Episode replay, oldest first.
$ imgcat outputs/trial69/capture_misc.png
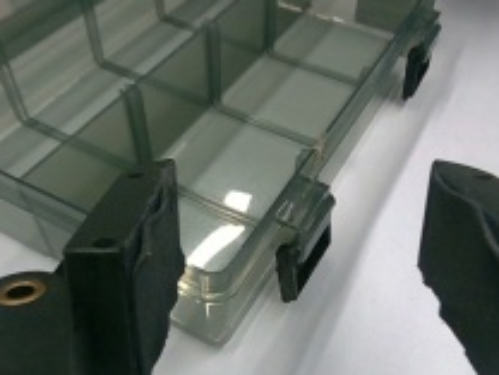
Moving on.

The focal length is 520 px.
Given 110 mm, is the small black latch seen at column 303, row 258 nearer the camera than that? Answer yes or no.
No.
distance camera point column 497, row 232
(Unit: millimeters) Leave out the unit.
80
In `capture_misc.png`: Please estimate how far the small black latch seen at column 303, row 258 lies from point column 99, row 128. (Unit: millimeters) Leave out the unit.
78
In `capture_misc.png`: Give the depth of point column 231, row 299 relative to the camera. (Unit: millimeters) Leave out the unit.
131
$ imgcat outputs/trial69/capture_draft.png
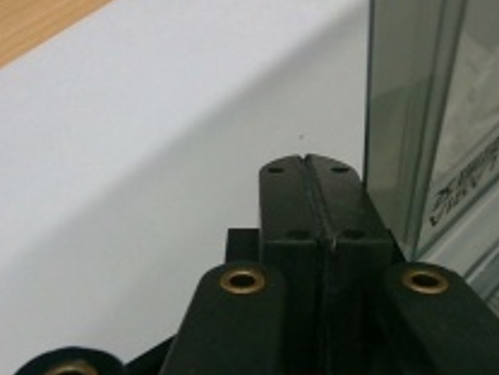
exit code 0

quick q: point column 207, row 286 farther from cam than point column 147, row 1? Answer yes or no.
No.
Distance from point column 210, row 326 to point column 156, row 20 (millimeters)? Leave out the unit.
198
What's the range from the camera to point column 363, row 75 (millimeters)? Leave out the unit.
222
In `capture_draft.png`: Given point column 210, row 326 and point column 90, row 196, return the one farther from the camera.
point column 90, row 196
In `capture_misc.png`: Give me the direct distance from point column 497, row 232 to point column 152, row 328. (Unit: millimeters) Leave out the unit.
57
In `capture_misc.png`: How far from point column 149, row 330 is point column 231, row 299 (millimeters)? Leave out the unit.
49
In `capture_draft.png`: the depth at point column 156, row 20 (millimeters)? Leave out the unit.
239
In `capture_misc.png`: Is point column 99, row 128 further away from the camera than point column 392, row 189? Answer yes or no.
No.
